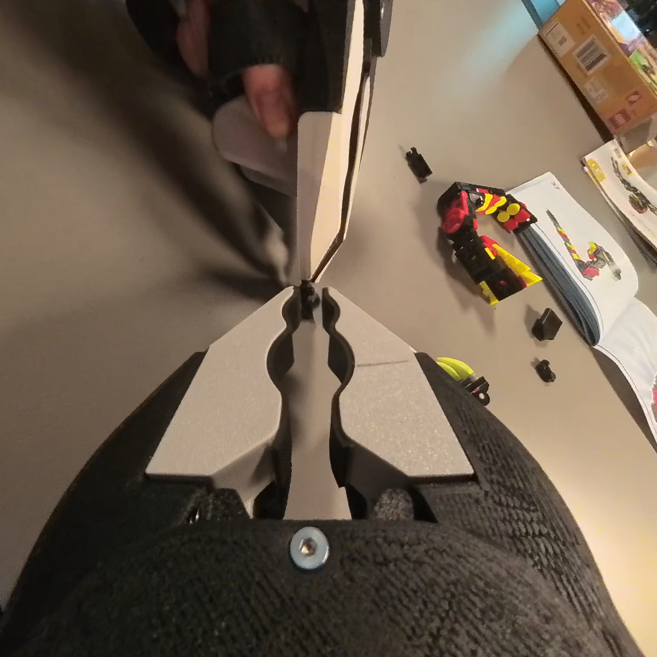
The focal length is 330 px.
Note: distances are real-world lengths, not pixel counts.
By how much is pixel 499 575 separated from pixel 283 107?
0.145 m

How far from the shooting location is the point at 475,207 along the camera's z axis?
0.227 metres

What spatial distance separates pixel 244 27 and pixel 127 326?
11.4 cm

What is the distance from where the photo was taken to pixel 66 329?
0.113 meters

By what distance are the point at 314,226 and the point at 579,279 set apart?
0.739 feet

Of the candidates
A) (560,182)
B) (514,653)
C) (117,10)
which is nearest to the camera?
(514,653)

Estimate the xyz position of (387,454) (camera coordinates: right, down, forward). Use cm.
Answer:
(1.2, 2.6, 6.9)

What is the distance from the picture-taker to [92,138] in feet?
0.443

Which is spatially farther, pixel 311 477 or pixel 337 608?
pixel 311 477

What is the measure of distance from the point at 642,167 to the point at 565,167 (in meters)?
0.158

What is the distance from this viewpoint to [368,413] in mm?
78

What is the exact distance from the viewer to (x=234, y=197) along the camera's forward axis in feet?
0.521

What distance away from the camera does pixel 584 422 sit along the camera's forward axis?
0.232 m

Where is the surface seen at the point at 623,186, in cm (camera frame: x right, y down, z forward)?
(32.1, -15.6, 37.4)

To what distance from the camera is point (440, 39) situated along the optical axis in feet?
0.968

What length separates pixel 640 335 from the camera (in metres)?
0.284

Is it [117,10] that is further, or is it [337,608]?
[117,10]

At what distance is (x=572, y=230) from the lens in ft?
0.923

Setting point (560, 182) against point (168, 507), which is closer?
point (168, 507)

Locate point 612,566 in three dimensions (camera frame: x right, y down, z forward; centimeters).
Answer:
(16.4, 13.8, 20.5)

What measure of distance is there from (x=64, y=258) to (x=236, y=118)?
8.8cm

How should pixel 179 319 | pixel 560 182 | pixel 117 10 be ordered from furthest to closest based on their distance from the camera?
pixel 560 182
pixel 117 10
pixel 179 319

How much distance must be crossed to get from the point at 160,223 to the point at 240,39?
0.075 metres
